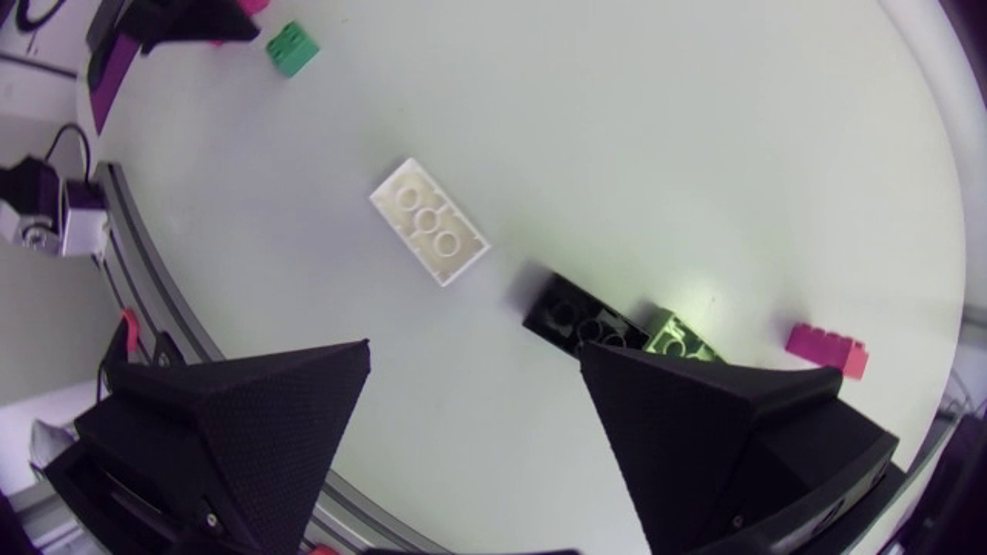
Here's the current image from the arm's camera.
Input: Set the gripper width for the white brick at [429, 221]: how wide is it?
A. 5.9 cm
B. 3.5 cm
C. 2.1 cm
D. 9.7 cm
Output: B
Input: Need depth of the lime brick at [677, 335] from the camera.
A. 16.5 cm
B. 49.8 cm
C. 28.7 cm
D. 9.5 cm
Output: A
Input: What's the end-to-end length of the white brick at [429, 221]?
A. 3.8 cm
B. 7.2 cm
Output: B
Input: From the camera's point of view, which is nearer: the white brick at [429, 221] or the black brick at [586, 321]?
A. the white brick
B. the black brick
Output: B
